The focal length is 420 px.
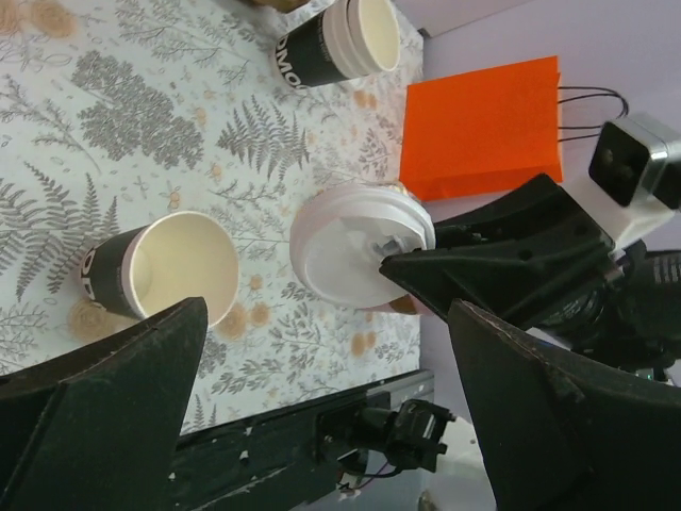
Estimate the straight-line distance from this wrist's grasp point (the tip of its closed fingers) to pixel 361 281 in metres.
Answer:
0.115

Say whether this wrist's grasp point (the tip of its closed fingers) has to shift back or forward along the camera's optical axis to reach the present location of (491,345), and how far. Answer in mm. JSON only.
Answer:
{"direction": "back", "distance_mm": 38}

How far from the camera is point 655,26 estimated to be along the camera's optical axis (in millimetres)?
694

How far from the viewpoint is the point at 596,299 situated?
0.275m

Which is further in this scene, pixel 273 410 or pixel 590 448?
pixel 273 410

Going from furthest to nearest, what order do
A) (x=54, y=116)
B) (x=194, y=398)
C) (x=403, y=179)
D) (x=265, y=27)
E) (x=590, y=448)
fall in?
(x=403, y=179), (x=265, y=27), (x=194, y=398), (x=54, y=116), (x=590, y=448)

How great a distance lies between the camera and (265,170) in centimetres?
50.6

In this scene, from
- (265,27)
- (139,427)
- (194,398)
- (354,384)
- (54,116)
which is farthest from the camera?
(354,384)

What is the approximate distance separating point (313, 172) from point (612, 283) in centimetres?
41.6

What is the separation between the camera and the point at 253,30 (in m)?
0.496

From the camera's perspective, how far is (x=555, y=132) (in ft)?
2.183

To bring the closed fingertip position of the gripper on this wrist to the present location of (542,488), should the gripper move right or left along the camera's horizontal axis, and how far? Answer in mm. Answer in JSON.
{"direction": "right", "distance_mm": 45}

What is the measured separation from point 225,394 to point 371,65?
39.0 centimetres

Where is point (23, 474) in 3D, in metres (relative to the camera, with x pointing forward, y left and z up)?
(0.063, 0.047, -0.033)

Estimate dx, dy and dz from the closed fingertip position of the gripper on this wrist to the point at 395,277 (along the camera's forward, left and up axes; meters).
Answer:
(0.095, -0.038, 0.008)

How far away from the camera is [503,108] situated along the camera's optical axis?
2.365 feet

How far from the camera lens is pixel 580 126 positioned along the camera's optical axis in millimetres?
746

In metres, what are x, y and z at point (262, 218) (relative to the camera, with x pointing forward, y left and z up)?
(0.499, 0.083, 0.048)

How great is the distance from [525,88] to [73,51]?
67.2cm

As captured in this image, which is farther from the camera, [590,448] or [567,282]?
[567,282]

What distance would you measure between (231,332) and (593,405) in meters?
0.422

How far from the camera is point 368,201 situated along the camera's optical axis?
9.00 inches

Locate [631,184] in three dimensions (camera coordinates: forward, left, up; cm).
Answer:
(22.8, -16.5, 4.1)

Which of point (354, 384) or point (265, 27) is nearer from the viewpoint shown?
point (265, 27)

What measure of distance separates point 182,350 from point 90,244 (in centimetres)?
26.8

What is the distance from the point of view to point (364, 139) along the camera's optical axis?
69.2 cm

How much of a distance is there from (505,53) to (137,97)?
0.751 m
